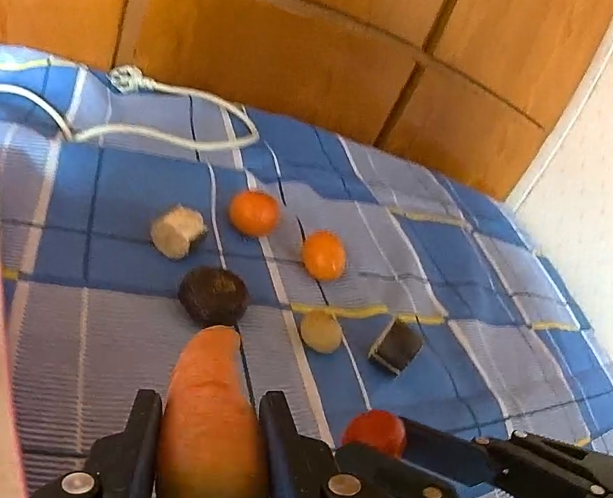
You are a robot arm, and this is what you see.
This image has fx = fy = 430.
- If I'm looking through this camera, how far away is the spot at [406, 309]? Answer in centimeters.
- 36.1cm
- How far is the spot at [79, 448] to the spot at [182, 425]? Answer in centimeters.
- 10.3cm
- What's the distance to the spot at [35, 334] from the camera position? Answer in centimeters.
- 18.6cm
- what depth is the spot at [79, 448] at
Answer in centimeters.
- 15.6cm
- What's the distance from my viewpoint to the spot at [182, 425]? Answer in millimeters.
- 95mm
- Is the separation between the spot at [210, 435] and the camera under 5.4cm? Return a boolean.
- False
